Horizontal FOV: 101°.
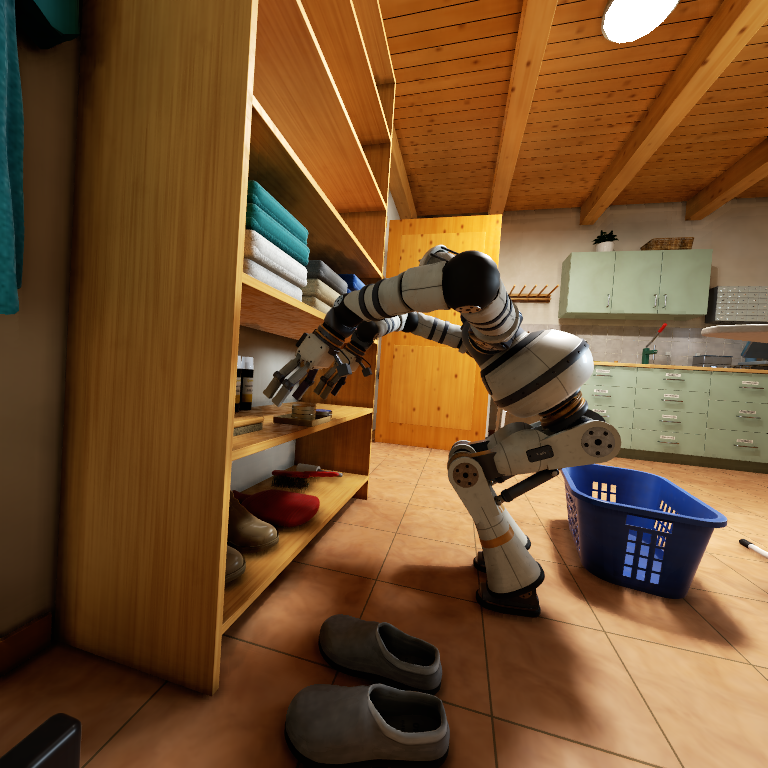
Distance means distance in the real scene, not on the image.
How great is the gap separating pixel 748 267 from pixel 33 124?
198.03 inches

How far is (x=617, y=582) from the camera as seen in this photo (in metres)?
0.99

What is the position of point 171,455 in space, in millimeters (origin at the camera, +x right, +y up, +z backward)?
(-401, -135, -591)

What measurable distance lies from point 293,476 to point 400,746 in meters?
0.93

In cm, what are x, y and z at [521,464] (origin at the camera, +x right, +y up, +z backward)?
(35.6, -20.9, -81.2)

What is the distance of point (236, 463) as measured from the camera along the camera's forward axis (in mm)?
1189

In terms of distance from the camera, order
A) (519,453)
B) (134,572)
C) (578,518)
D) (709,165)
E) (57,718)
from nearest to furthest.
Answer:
(57,718) < (134,572) < (519,453) < (578,518) < (709,165)

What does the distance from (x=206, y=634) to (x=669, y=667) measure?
0.99 m

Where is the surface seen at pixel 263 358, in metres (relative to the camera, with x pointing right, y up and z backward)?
(-0.502, 0.106, -1.305)

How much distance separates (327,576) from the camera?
0.94 metres

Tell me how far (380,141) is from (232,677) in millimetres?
1955

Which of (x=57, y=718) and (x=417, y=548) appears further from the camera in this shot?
(x=417, y=548)

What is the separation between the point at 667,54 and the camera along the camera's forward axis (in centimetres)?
186.1

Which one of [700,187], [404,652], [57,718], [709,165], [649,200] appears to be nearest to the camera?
[57,718]

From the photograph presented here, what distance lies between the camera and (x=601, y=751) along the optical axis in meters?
0.53

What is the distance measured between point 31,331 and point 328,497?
3.113 feet

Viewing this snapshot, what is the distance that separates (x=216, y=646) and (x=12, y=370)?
2.070 ft

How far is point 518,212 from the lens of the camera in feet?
11.89

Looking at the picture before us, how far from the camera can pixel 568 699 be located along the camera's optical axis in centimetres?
61.4

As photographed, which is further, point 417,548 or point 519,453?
point 417,548

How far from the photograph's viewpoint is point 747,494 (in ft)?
6.73

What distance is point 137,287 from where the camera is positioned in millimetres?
608
